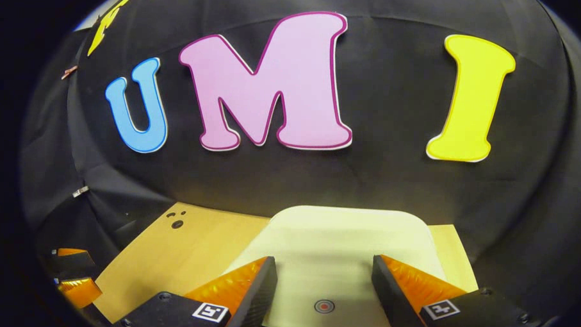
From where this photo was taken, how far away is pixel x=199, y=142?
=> 489 mm
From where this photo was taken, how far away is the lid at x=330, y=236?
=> 212 mm
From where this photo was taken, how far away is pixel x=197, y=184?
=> 622 mm
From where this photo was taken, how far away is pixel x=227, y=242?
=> 576 mm
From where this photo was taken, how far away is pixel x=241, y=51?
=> 326 mm
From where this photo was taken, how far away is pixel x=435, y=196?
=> 402 mm
